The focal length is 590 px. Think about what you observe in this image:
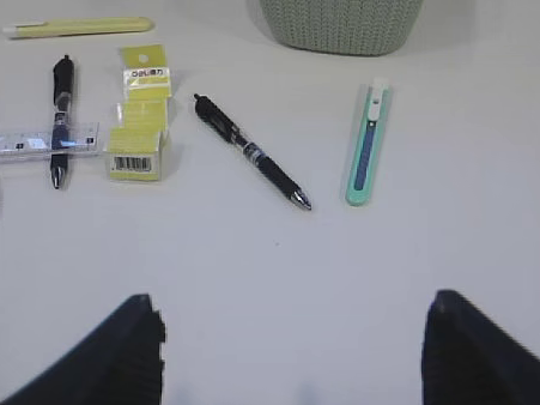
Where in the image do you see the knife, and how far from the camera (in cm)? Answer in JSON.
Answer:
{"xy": [364, 141], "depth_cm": 44.0}

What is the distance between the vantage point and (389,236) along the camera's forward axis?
0.40 m

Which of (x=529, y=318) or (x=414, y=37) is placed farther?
(x=414, y=37)

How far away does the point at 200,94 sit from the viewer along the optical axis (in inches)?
19.24

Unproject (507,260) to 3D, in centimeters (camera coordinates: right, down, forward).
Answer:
(15.5, 3.8, 38.2)

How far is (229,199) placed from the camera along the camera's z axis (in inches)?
16.59

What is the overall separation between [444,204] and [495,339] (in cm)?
32.9

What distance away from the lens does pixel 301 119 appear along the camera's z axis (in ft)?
1.53

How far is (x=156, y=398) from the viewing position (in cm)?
11.6

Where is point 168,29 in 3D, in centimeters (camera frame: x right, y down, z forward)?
(-9.3, -15.9, 54.2)

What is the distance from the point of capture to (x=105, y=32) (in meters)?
0.54

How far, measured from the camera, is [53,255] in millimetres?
398

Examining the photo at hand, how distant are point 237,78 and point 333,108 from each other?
0.09m

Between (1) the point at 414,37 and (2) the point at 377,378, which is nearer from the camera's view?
(2) the point at 377,378

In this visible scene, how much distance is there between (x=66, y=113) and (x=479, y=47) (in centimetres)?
35.4

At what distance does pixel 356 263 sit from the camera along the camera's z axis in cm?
38.6

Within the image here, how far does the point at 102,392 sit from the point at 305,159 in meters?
0.36

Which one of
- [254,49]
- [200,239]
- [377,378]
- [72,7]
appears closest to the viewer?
[377,378]
